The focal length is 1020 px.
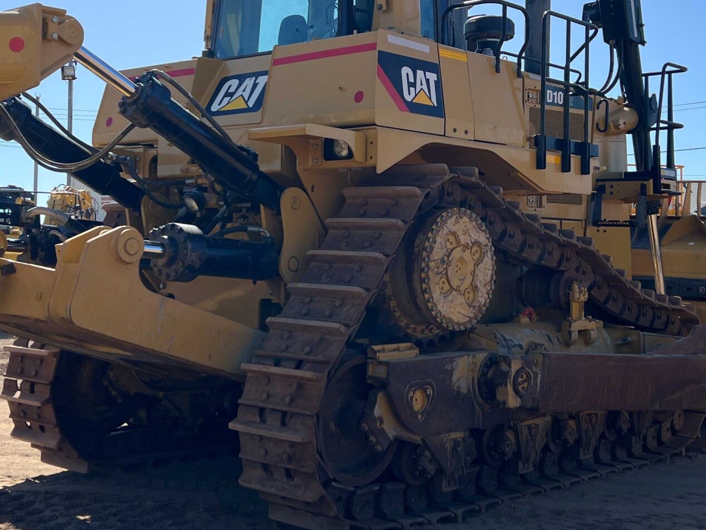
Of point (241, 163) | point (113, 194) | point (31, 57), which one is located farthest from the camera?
point (113, 194)

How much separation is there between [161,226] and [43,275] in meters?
1.18

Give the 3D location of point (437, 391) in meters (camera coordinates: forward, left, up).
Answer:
(5.81, -0.47, -0.70)

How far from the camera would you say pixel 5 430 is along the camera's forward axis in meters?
9.09

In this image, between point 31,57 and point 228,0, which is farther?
point 228,0

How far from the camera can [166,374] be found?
6.68m

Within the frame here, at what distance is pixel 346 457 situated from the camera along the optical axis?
5.72 meters

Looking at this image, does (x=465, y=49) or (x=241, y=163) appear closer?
(x=241, y=163)

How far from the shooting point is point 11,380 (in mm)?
7185

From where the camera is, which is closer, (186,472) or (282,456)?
(282,456)

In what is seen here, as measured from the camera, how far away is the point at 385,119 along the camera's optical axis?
5.72 m

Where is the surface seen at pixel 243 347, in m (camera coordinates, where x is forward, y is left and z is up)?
(5.76, 0.61, -0.45)

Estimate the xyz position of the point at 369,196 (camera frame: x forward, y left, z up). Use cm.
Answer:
(580, -9, 39)

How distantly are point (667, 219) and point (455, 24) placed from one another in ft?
26.8

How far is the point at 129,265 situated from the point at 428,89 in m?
2.11

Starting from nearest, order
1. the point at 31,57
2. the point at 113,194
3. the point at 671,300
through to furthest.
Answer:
the point at 31,57 → the point at 113,194 → the point at 671,300

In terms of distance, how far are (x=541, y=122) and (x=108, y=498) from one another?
12.2ft

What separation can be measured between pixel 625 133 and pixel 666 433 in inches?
96.7

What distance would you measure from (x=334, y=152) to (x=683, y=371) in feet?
11.1

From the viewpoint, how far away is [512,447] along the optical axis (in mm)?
6747

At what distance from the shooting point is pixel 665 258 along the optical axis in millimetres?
12535

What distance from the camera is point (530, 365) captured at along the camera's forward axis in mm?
6305

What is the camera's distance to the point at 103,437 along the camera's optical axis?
7249mm
